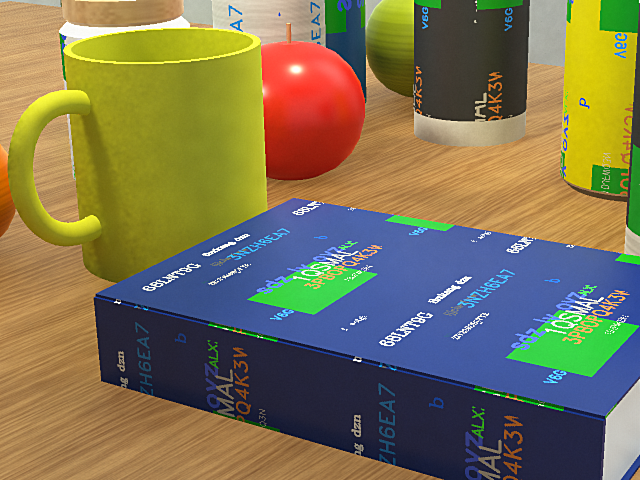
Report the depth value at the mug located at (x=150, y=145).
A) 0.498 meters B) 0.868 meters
A
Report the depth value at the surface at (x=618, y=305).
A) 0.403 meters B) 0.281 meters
A
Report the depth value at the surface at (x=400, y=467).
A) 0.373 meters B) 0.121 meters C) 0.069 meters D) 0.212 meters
A
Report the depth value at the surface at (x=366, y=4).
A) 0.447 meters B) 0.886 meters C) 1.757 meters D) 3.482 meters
D
